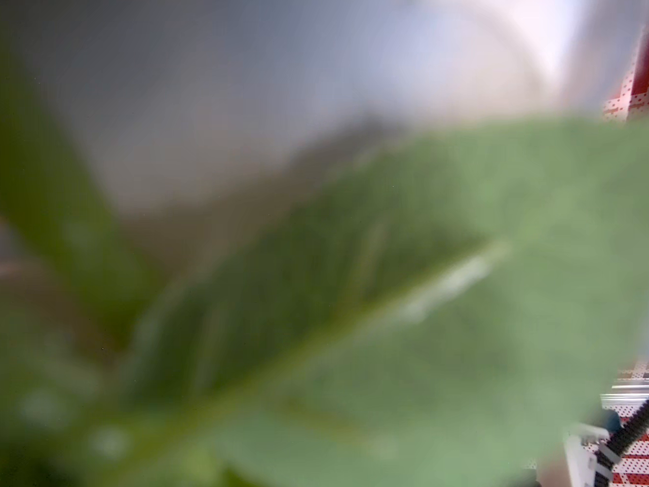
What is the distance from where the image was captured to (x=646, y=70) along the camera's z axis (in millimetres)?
403

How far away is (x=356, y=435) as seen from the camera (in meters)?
0.08

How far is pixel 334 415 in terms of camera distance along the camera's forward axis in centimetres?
7.9

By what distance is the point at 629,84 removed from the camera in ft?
1.36

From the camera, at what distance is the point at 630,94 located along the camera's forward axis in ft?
1.38

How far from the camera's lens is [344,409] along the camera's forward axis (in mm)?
80

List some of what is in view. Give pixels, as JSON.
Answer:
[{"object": "blurred green leaf", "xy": [374, 313]}]

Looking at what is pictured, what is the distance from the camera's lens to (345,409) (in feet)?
0.26
